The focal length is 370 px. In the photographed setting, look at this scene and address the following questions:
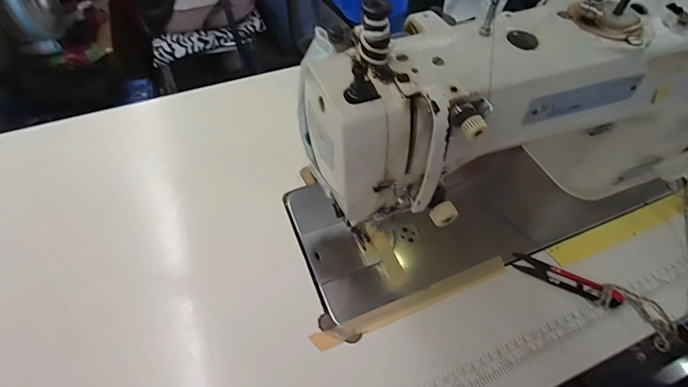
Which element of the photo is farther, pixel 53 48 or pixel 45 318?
pixel 53 48

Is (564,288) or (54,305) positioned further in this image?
(54,305)

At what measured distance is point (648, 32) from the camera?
26.6 centimetres

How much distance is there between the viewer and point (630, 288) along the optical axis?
1.291 feet

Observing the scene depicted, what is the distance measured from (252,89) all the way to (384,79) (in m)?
0.40

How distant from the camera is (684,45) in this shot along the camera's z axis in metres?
0.28

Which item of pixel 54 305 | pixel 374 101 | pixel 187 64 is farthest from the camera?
pixel 187 64

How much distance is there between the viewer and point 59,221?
1.578 feet

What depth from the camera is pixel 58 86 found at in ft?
4.04

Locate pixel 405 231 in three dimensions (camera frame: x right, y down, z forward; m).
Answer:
(0.071, 0.044, 0.422)

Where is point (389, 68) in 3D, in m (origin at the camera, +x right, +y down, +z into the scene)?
(0.029, -0.079, 0.232)

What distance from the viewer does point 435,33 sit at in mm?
268

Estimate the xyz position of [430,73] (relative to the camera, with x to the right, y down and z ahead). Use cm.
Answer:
(5.5, -7.6, 23.2)

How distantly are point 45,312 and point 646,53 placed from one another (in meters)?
0.66

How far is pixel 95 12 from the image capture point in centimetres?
141.4

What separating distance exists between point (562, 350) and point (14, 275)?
0.60m

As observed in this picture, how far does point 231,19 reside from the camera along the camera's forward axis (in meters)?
1.16

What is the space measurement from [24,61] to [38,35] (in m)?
0.10

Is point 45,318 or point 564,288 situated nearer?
point 564,288

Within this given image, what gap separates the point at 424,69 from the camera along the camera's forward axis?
0.769 feet

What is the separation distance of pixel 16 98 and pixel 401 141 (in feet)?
4.88

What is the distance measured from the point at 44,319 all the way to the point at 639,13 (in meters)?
0.67

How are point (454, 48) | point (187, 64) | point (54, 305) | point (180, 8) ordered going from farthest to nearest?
point (187, 64) > point (180, 8) > point (54, 305) > point (454, 48)
